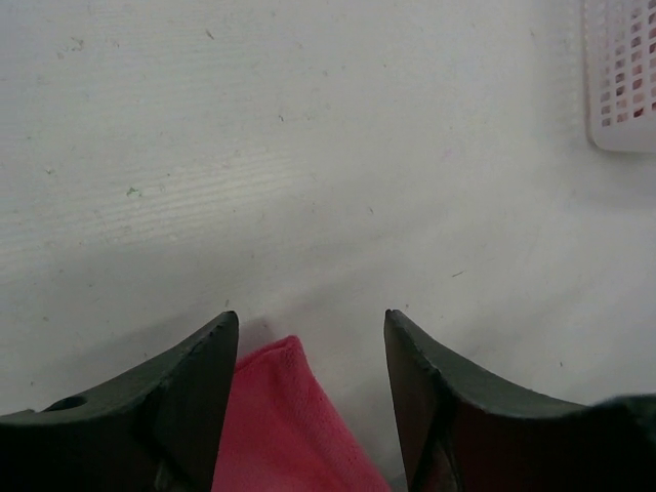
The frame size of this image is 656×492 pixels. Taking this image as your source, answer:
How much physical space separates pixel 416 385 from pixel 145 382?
0.06 metres

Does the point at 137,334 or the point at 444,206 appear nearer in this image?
the point at 137,334

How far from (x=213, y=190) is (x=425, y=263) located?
0.468 ft

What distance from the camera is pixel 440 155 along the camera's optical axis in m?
0.27

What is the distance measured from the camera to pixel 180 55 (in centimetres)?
19.4

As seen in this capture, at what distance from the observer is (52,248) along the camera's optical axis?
171mm

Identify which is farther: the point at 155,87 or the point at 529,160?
the point at 529,160

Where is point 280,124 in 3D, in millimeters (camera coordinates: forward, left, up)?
(218, 30, 68)

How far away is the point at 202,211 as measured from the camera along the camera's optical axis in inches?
7.85

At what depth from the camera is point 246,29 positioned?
0.687ft

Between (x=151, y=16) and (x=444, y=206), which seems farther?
(x=444, y=206)

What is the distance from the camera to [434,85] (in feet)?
0.88

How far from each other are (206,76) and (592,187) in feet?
1.10

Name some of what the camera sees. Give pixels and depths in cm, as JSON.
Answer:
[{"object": "red cloth", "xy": [278, 420], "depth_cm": 20.5}]

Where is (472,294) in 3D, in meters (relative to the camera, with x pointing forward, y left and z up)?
(0.285, -0.098, -0.032)

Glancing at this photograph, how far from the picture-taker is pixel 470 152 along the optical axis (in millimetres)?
284

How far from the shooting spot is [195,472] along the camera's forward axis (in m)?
0.10

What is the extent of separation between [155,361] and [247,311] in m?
0.12
